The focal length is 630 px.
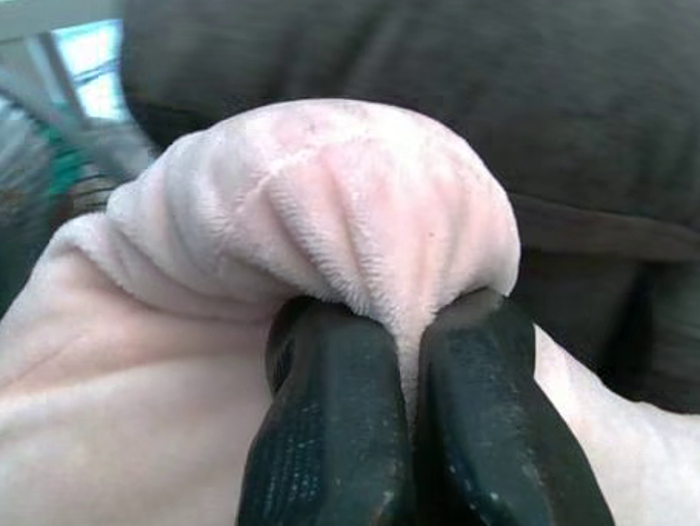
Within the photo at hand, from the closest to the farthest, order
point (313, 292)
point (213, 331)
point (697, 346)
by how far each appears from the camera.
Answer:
point (313, 292)
point (213, 331)
point (697, 346)

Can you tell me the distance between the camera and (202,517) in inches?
4.62

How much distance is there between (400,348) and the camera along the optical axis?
0.248ft

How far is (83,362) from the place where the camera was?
0.119m

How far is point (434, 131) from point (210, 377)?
63 millimetres

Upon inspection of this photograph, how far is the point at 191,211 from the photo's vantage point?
89 millimetres

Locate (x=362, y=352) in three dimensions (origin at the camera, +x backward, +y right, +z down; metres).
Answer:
(-0.070, 0.001, 0.010)

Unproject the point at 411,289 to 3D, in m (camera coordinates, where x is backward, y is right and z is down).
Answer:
(-0.078, 0.008, 0.003)

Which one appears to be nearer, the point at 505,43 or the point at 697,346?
the point at 505,43

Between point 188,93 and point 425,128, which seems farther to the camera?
point 188,93

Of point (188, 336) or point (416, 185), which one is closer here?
point (416, 185)

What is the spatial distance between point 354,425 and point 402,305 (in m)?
0.020

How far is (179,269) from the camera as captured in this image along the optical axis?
10.2 centimetres

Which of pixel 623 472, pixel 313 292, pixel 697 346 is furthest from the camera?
pixel 697 346

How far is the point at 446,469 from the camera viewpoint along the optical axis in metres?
0.061

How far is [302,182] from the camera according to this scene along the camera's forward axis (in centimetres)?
7.9

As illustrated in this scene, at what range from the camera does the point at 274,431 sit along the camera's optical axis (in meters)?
0.064

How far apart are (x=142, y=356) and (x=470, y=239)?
0.069 meters

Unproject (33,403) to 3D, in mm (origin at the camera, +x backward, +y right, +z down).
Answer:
(-119, -61, 27)

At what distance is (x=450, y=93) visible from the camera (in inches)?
7.35

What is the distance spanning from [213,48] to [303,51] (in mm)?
27

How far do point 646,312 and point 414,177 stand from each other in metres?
0.260
